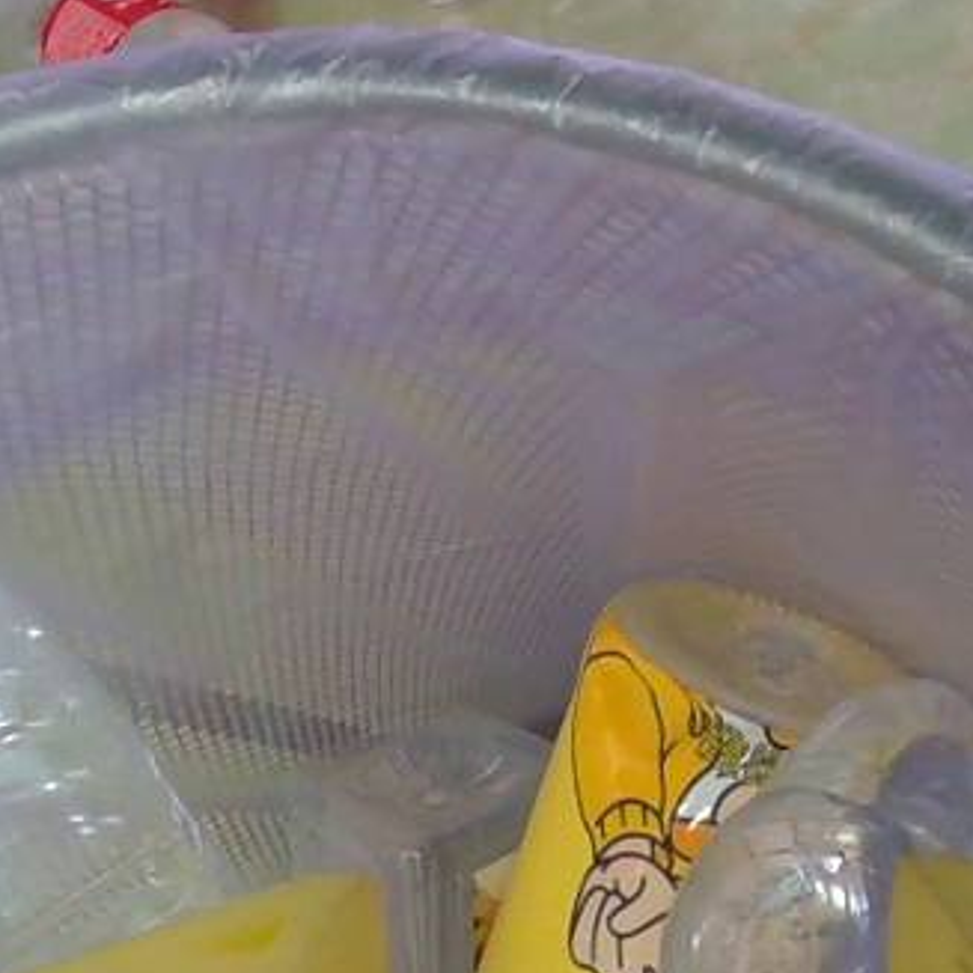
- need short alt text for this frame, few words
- Clear and yellow plastic items in a mesh bin
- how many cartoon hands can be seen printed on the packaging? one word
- One
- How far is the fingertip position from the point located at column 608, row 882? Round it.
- 11 cm.
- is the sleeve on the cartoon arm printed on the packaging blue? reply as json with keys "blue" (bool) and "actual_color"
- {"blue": false, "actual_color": "orange"}
